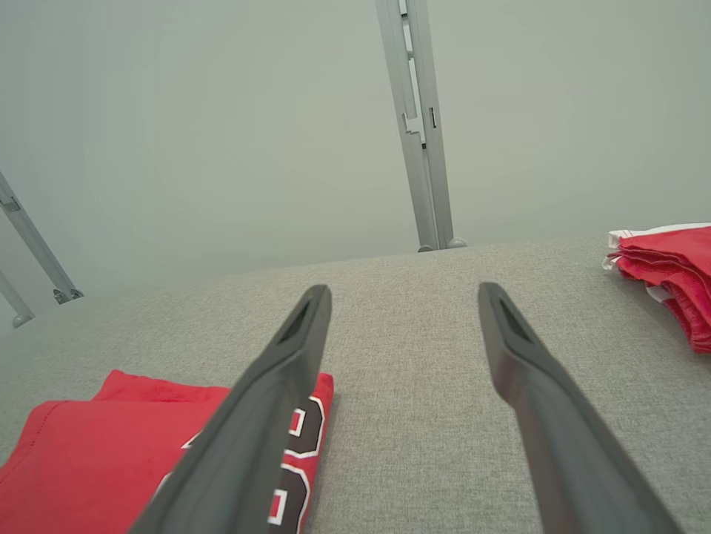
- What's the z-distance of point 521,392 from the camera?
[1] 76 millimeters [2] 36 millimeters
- 1
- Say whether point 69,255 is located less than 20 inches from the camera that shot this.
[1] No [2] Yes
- 1
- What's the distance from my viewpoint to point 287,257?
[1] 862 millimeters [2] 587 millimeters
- 1
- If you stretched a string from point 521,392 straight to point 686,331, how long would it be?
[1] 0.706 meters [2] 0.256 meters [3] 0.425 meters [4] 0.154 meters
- 2
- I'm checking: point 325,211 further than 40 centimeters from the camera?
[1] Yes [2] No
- 1
